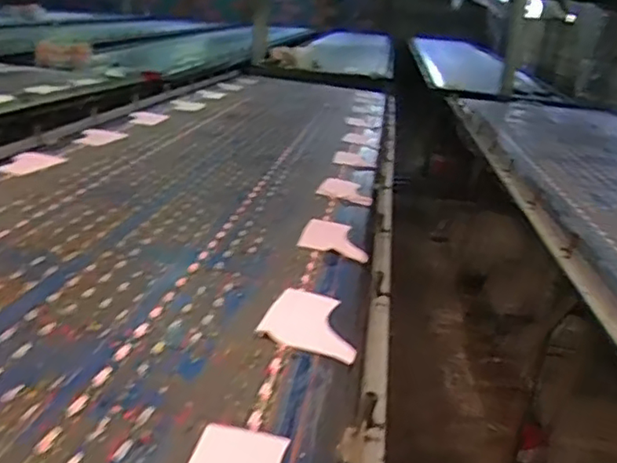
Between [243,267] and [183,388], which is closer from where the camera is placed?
[183,388]

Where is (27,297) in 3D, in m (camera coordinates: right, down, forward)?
(-0.553, 0.130, 1.182)

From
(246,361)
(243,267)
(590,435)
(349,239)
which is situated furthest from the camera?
(590,435)

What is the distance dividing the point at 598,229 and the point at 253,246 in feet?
3.865

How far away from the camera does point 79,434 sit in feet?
2.688

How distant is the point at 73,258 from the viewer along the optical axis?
4.516 ft

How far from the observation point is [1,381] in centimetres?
91.5

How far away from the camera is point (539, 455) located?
230.3cm

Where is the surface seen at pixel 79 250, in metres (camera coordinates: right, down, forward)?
(-0.541, 0.045, 1.422)

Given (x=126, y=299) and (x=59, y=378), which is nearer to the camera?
(x=59, y=378)

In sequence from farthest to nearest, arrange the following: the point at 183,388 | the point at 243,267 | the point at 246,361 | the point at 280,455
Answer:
the point at 243,267 > the point at 246,361 > the point at 183,388 > the point at 280,455

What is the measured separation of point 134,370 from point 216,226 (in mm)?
750

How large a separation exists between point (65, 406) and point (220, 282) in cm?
51.8

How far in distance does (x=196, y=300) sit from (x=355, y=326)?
370 millimetres

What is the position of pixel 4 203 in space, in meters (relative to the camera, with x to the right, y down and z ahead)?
(-0.845, -0.077, 1.672)

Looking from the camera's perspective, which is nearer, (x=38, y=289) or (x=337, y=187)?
(x=38, y=289)

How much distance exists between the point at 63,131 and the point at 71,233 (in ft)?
4.377

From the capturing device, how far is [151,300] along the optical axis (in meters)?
1.220

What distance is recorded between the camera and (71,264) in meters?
1.350

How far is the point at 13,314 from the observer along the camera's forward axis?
1.115 metres

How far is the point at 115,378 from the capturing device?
94.7cm

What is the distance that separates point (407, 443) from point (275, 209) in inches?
41.66

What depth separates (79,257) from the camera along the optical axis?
1384mm
